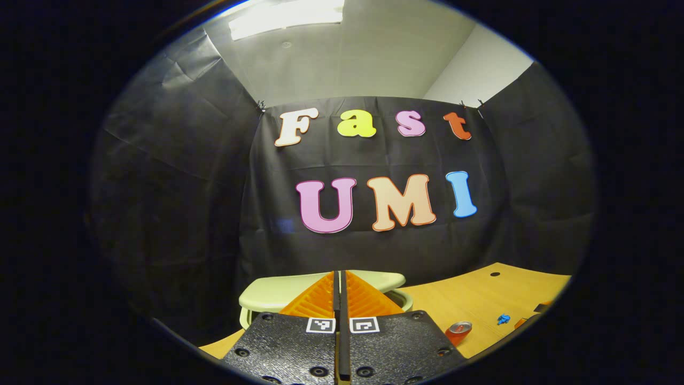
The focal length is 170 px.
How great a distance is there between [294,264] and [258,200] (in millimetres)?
415

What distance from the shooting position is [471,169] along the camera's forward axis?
2.507ft

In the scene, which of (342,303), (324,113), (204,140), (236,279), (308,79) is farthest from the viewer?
(308,79)

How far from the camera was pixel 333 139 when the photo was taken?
85.6cm

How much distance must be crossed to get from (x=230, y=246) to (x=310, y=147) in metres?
0.698

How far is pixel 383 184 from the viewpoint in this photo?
2.630 ft

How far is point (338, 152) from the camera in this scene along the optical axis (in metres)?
0.842

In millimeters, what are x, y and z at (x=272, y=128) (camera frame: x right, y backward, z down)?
(-425, -894, -462)

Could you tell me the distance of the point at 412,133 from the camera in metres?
0.851

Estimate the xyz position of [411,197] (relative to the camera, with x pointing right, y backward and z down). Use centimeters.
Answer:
(34.2, -77.8, 1.2)

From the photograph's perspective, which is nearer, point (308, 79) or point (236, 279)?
point (236, 279)

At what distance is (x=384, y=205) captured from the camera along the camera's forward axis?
0.780 metres

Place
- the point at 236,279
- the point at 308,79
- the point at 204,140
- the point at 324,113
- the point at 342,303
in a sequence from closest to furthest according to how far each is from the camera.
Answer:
the point at 342,303
the point at 204,140
the point at 236,279
the point at 324,113
the point at 308,79

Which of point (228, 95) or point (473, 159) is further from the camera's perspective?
point (473, 159)

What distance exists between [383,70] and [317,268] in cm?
220.5

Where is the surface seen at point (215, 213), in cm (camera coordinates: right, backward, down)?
(-53.4, -56.1, 9.0)

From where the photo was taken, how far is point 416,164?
2.671ft

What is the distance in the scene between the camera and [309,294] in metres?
0.103

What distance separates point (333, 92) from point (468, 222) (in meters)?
2.137

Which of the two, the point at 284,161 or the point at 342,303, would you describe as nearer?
the point at 342,303

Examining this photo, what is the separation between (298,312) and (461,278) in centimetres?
90.0

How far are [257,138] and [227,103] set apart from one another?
339mm

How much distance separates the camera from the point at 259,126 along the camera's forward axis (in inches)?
34.91
